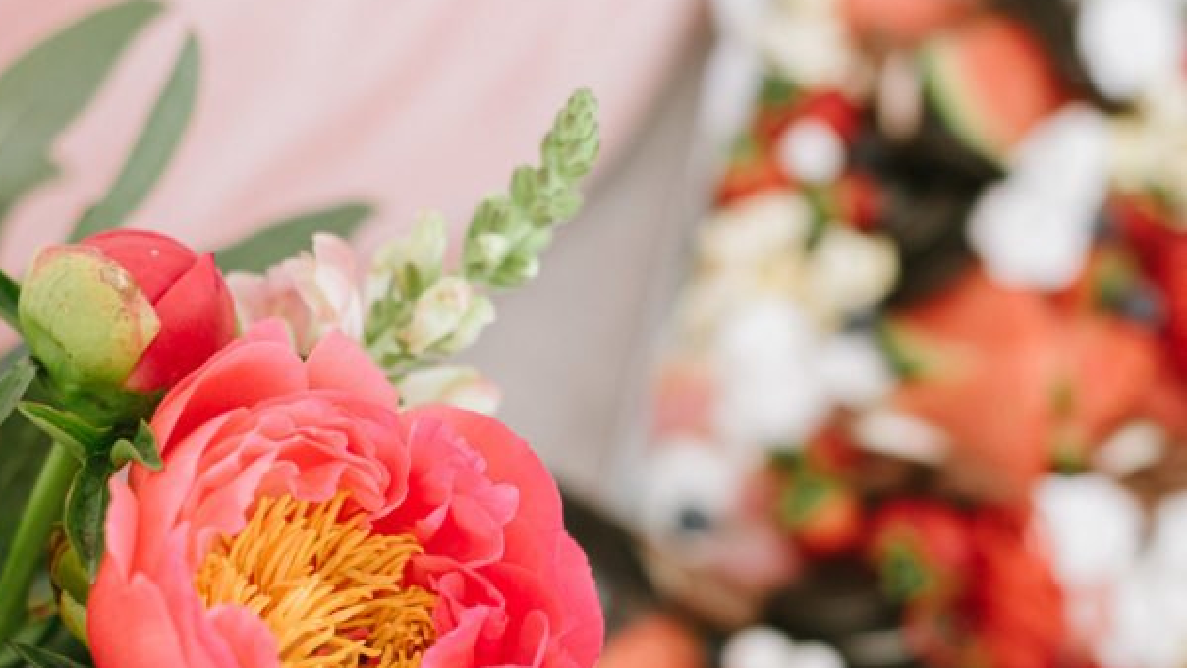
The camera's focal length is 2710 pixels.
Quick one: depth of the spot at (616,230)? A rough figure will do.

5 feet

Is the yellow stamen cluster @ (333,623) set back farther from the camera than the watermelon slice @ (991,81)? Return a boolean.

false

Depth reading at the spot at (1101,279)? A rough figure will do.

5 feet

